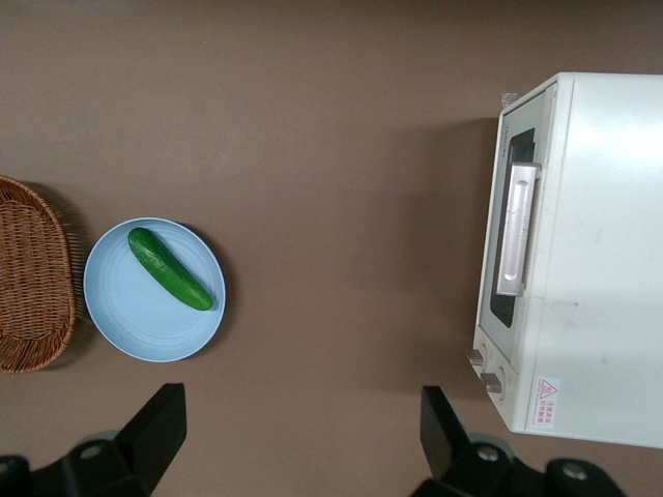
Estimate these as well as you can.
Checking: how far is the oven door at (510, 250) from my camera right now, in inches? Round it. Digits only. 16
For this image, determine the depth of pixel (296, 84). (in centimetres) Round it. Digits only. 58
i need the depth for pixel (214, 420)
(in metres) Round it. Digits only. 0.66
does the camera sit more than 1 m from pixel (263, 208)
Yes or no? No.
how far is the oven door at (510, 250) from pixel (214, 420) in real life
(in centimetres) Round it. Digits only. 54
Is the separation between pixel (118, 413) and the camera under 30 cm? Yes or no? No.
